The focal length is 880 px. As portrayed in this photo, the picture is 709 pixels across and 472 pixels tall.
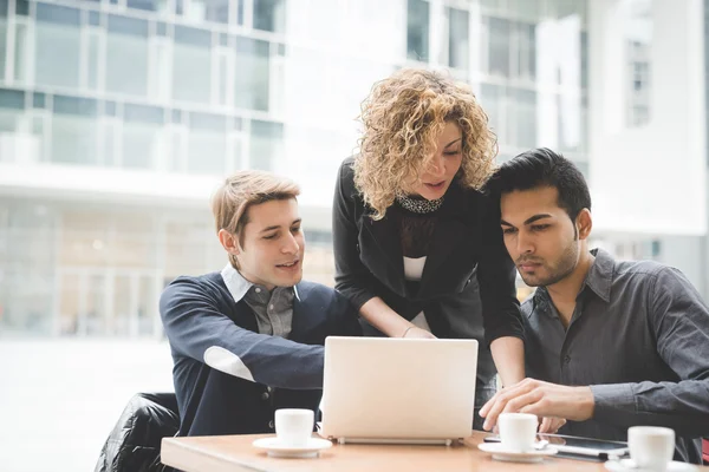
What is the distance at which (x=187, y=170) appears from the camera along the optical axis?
252 inches

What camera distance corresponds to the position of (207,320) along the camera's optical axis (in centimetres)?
197

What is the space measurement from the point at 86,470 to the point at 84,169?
2.03m

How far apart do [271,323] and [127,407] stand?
16.2 inches

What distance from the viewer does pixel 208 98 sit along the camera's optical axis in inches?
255

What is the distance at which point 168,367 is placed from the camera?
20.6 feet

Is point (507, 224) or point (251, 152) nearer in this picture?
point (507, 224)

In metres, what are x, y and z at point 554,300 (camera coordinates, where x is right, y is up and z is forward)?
(0.48, -0.15, 2.10)

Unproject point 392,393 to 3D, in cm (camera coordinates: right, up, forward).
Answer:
(7, -27, 150)

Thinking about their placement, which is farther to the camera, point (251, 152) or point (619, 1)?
point (619, 1)

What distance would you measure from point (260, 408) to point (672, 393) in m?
0.89

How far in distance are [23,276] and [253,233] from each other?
161 inches

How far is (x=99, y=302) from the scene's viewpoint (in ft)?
20.0

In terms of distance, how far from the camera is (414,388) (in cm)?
150

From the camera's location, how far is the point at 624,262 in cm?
207

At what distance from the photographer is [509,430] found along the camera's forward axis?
1.40 metres

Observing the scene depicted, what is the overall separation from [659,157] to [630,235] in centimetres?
90

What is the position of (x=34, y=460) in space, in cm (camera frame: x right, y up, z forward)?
(-188, -133, 516)

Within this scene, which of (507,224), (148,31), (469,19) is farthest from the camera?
(469,19)

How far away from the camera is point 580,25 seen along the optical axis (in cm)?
905

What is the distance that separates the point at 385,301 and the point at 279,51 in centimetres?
500

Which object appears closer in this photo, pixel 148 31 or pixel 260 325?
pixel 260 325

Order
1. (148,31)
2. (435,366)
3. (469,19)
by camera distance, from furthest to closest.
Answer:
(469,19) → (148,31) → (435,366)
